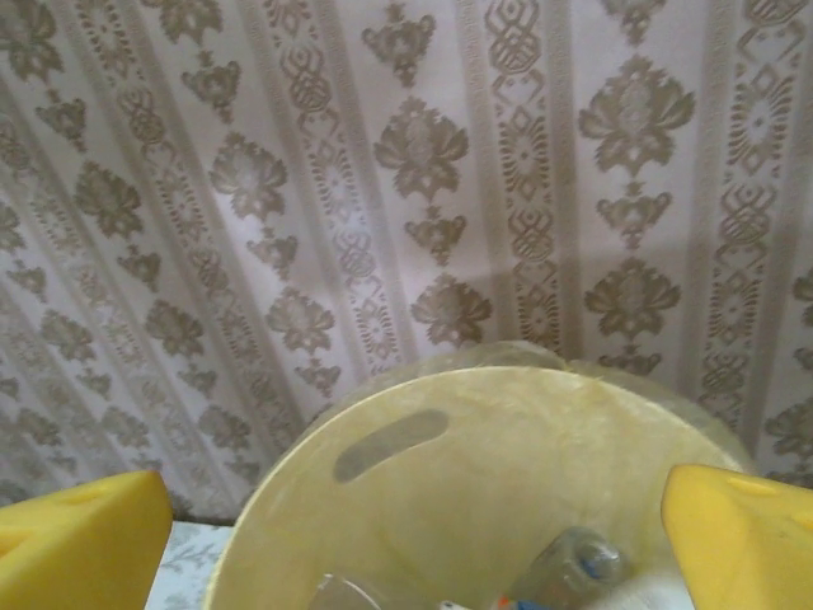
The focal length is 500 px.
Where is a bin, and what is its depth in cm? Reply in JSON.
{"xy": [436, 479], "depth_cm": 37.0}
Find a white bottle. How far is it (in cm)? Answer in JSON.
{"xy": [662, 590], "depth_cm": 29.8}
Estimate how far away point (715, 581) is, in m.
0.080
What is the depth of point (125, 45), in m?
0.355
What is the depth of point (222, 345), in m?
0.493
